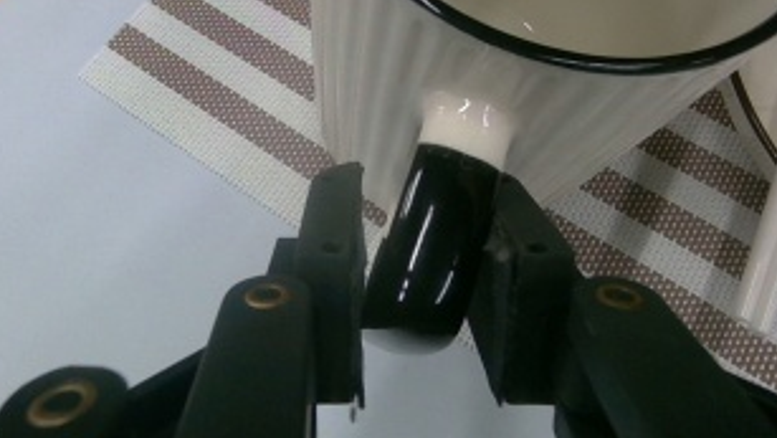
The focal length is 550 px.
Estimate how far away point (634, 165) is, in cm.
17.4
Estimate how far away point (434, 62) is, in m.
0.069
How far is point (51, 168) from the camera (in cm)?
18.1
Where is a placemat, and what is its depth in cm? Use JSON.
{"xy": [201, 67], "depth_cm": 19.2}
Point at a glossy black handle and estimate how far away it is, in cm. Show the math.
Location: (421, 282)
Opposite edges: (398, 351), (464, 154)
Size in pixels = √((464 - 398)² + (351 - 154)²) = 208 px
Physical size ≈ 2.7 cm
Distance = focal length × physical size / size in pixels = 550 × 2.7 / 208 = 7.1 cm
